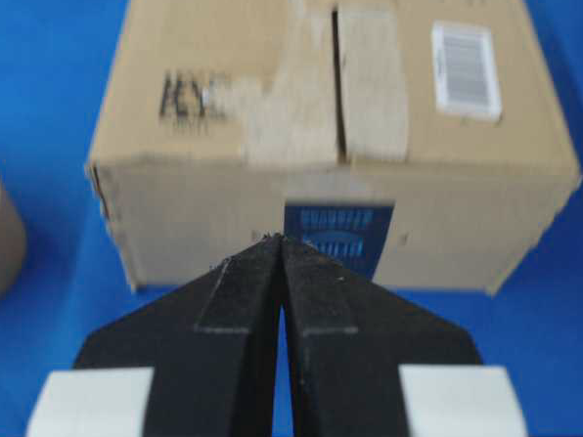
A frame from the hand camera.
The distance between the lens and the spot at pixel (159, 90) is 29.3 centimeters.
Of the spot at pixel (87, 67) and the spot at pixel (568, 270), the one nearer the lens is the spot at pixel (568, 270).
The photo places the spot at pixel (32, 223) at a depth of 36.6 centimeters.
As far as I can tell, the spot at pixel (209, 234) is 31.0 centimeters from the camera.
